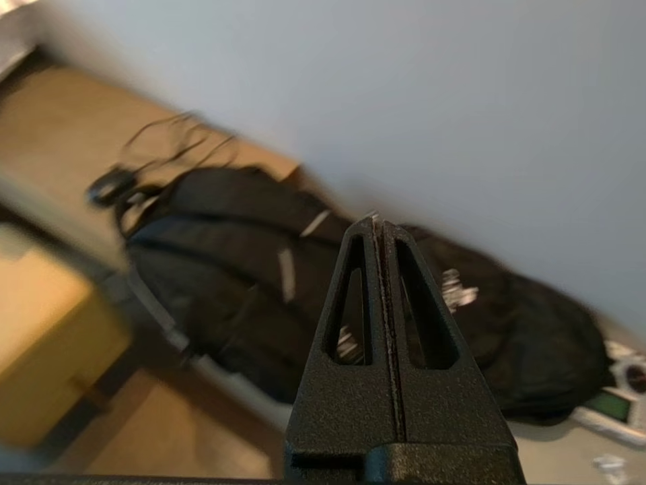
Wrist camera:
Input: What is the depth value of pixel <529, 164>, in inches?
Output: 24.9 in from the camera.
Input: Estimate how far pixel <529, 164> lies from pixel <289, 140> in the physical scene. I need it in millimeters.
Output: It's about 489 mm.
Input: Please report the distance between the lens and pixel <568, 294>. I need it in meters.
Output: Pixel <568, 294> sits about 0.766 m away.
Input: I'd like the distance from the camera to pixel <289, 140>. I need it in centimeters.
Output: Somewhere near 93.1 cm.
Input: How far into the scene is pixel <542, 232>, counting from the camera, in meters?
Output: Somewhere near 0.705 m.
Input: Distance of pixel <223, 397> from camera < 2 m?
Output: yes
